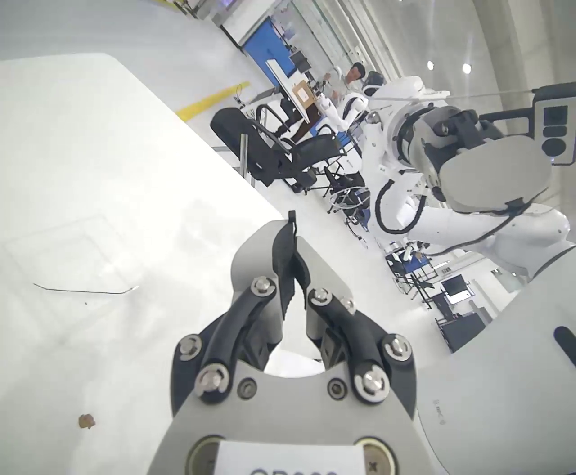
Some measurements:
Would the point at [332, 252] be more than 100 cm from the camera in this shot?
yes
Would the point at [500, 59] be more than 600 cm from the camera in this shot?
no
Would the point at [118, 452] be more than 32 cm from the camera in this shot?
no
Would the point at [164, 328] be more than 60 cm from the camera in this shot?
no
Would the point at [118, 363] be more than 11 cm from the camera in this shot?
yes
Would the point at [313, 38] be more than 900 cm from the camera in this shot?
no
